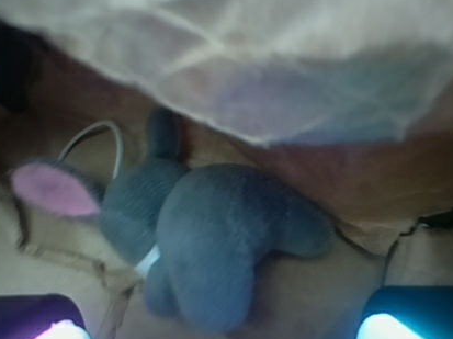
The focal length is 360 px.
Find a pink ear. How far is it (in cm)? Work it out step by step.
Location: (46, 187)
Opposite edges: (13, 172), (99, 208)
Size in the image = sqrt((99 - 13)^2 + (208 - 172)^2) = 93 px
Real size ≈ 2.7 cm
Distance = focal length * real size / size in the image = 360 * 2.7 / 93 = 10.5 cm
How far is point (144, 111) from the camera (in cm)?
13.5
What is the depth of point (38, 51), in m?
0.123
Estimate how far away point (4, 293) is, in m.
0.124
